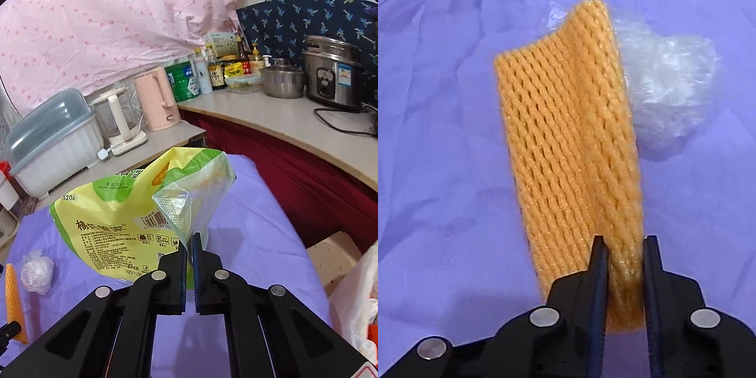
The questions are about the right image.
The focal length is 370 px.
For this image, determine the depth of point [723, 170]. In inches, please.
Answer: 8.0 in
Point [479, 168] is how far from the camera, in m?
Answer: 0.198 m
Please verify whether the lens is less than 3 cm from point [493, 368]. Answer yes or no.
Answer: no
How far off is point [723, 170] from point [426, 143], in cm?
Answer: 17.5 cm
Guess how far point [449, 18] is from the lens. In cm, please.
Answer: 25.3 cm
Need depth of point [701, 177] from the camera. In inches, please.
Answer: 7.9 in
